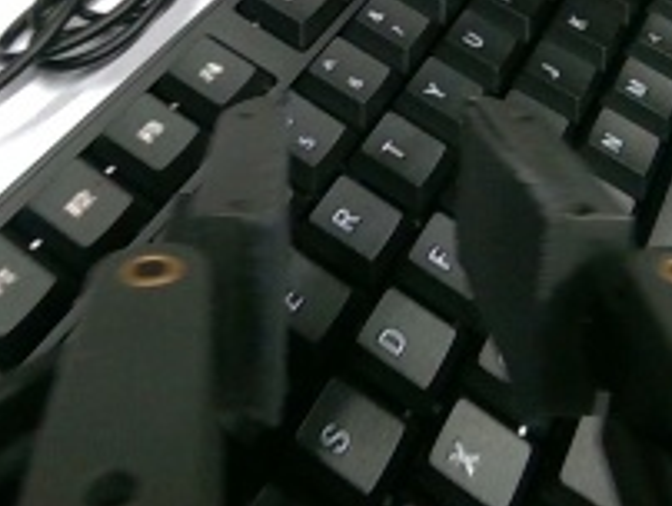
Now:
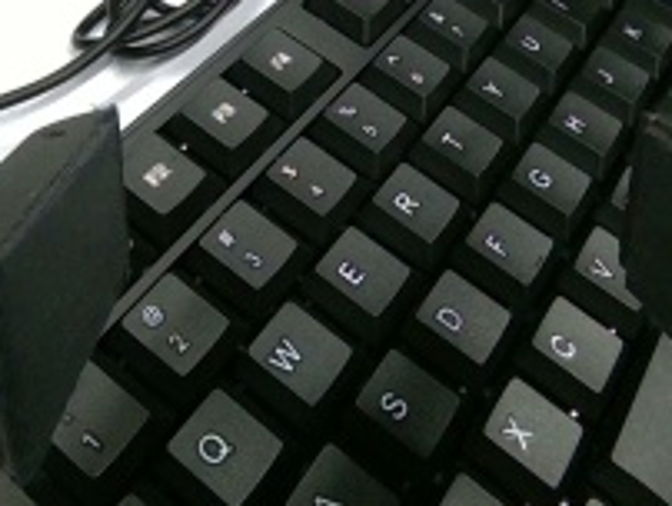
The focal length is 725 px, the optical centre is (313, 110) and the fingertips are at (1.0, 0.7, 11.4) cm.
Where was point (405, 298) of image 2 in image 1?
[346, 321]
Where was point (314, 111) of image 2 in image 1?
[247, 125]
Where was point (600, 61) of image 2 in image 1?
[544, 55]
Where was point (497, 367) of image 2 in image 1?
[443, 387]
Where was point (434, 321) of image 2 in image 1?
[376, 344]
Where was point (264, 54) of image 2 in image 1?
[194, 66]
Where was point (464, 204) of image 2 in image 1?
[406, 216]
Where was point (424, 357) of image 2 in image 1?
[366, 382]
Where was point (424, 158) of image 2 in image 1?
[363, 169]
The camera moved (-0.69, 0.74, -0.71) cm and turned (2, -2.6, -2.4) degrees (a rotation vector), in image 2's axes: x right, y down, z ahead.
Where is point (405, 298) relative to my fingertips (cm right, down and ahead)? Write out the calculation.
Same point in image 1: (346, 321)
Lens distortion: small
Corrected for the turn = (346, 321) rotated by (-2, 2.6, 2.4) degrees = (370, 351)
Disparity in y = 351 − 298 = 53 px
Pixels from centre = 351 − 110 = 241 px
Depth = (focal length × move down − pixels from centre × move ahead) / disparity = (725 × 0.74 − 241 × (-0.71)) / 53 = (536.5 − (-171.11)) / 53 = 707.61 / 53 = 13.4 cm
Right of the camera = (x − centre x) × depth / focal length = (405 − 313) × 13.4 / 725 = 1.7 cm
Down from the camera = (y − centre y) × depth / focal length = (298 − 110) × 13.4 / 725 = 3.5 cm
From the fingertips = (right, down, depth) − fingertips = (1.7, 3.5, 13.4) − (1.0, 0.7, 11.4) = (0.7, 2.8, 2.0) cm
Is that point where the fingertips would close? no
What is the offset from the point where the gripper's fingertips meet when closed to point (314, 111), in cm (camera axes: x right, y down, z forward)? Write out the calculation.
Same point in image 1: (247, 125)
Lens distortion: small
Corrected for the turn = (247, 125) rotated by (-2, 2.6, 2.4) degrees = (279, 148)
Disparity in y = 148 − 111 = 37 px
Pixels from centre = 148 − 110 = 38 px
Depth = (focal length × move down − pixels from centre × move ahead) / disparity = (725 × 0.74 − 38 × (-0.71)) / 37 = (536.5 − (-26.98)) / 37 = 563.48 / 37 = 15.2 cm
Right of the camera = (x − centre x) × depth / focal length = (314 − 313) × 15.2 / 725 = 0.0 cm
Down from the camera = (y − centre y) × depth / focal length = (111 − 110) × 15.2 / 725 = 0.0 cm
From the fingertips = (right, down, depth) − fingertips = (0.0, 0.0, 15.2) − (1.0, 0.7, 11.4) = (-1.0, -0.7, 3.8) cm
Is that point where the fingertips would close? no
